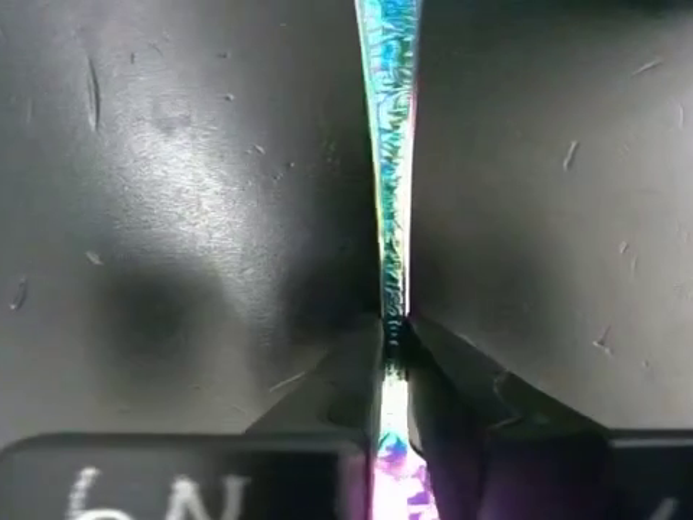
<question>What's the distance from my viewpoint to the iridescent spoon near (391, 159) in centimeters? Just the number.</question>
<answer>9.4</answer>
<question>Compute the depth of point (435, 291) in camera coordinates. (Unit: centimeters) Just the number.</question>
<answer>9.9</answer>
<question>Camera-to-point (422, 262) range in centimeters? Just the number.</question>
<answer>9.8</answer>
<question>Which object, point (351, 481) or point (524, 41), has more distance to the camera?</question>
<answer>point (524, 41)</answer>
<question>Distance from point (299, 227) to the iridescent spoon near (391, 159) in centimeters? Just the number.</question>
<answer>2.3</answer>
